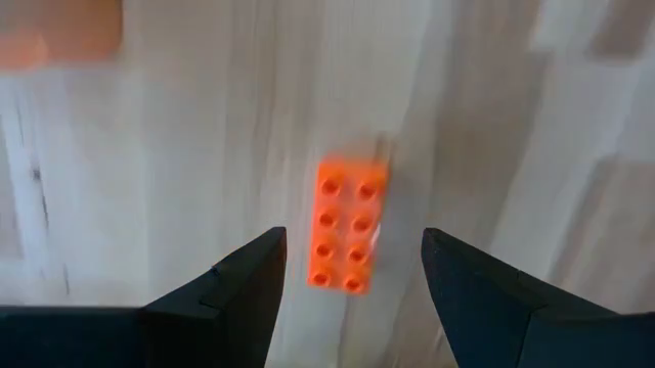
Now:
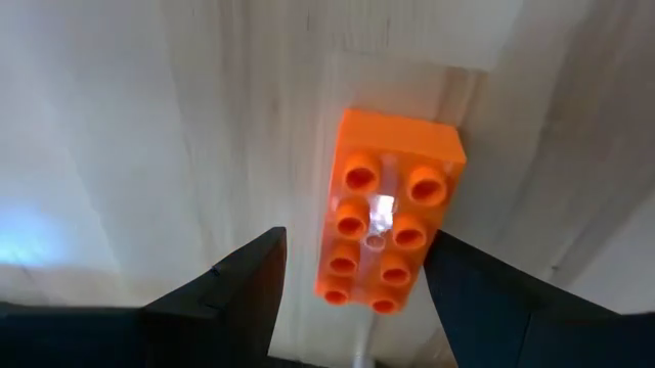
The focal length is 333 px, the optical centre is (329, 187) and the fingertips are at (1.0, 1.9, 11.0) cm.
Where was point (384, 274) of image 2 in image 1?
[350, 256]
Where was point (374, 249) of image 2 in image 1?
[342, 238]
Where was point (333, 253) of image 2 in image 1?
[318, 241]
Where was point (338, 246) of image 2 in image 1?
[320, 236]
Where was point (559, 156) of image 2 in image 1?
[444, 186]
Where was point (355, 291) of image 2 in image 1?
[333, 273]
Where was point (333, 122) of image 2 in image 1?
[315, 161]
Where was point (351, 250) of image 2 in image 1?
[329, 239]
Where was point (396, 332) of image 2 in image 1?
[366, 320]
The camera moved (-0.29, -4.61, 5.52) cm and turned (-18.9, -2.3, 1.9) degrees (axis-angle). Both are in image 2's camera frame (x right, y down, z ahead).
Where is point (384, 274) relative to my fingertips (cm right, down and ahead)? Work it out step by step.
Match in image 1: (350, 256)
Lens distortion: small
Corrected for the turn = (350, 256) rotated by (18.9, 2.3, -1.9) degrees = (364, 144)
Disparity in y = 144 - 274 = -130 px
Pixels from centre = 144 - 187 = -43 px
Depth = (focal length * move down - pixels from centre * move ahead) / disparity = (333 * (-4.61) - (-43) * 5.52) / (-130) = (-1535.13 - (-237.36)) / (-130) = -1297.77 / (-130) = 10.0 cm
Right of the camera = (x - centre x) * depth / focal length = (384 - 329) * 10.0 / 333 = 1.7 cm
Down from the camera = (y - centre y) * depth / focal length = (274 - 187) * 10.0 / 333 = 2.6 cm
Offset = (right, down, depth) - fingertips = (1.7, 2.6, 10.0) - (1.0, 1.9, 11.0) = (0.7, 0.7, -1.0) cm
Between the fingers? yes
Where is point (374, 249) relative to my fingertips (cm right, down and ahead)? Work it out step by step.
Match in image 1: (342, 238)
Lens distortion: small
Corrected for the turn = (342, 238) rotated by (18.9, 2.3, -1.9) degrees = (355, 126)
Disparity in y = 126 - 249 = -123 px
Pixels from centre = 126 - 187 = -61 px
Depth = (focal length * move down - pixels from centre * move ahead) / disparity = (333 * (-4.61) - (-61) * 5.52) / (-123) = (-1535.13 - (-336.72)) / (-123) = -1198.41 / (-123) = 9.7 cm
Right of the camera = (x - centre x) * depth / focal length = (374 - 329) * 9.7 / 333 = 1.3 cm
Down from the camera = (y - centre y) * depth / focal length = (249 - 187) * 9.7 / 333 = 1.8 cm
Offset = (right, down, depth) - fingertips = (1.3, 1.8, 9.7) - (1.0, 1.9, 11.0) = (0.3, -0.1, -1.3) cm
Between the fingers? yes
